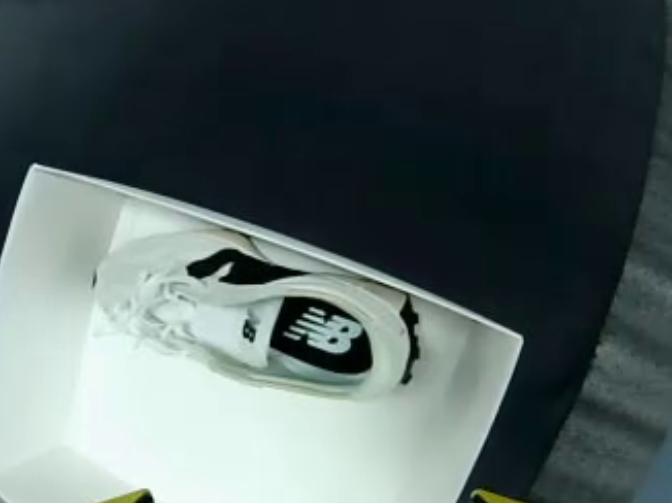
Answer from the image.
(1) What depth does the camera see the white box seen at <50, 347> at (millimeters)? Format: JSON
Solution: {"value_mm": 360}
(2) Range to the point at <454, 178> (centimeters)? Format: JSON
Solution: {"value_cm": 37.4}
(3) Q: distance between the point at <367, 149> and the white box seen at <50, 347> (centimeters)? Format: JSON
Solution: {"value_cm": 36.2}
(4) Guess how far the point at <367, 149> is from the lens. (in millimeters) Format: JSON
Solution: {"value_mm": 388}
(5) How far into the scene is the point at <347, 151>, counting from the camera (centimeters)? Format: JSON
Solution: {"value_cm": 39.1}
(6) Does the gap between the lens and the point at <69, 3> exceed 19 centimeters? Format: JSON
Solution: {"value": true}
